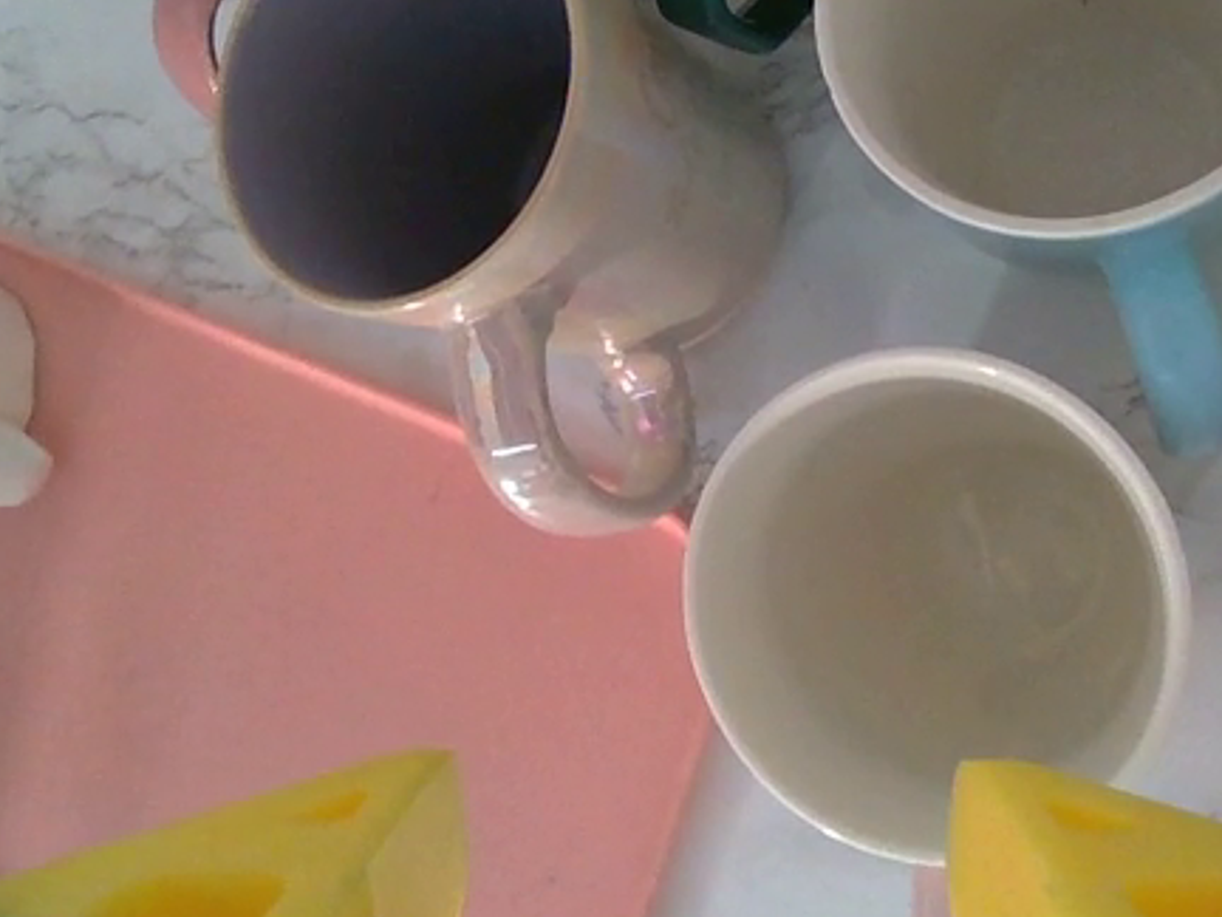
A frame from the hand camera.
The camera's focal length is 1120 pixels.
- When the wrist drifts left in the image from above the handle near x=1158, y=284, is it going toward or away from the white mug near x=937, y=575?
= toward
- With only the camera's flash lighting them and equally reflective surfaces, which should I tell someone will look dimmer, the handle or the white mug?
= the white mug
- If fog creeps into the image from the top edge, which of the handle or the white mug is swallowed first?
= the handle
- Which of the white mug or the handle does not have the other one to its left, from the camera's view?
= the white mug
- Cropping slivers off the image's upper edge, which object is lost sooner, the white mug or the handle?
= the handle
- Rebuilding this photo as paper cutout layers, should the white mug be placed in front of the handle?
= no
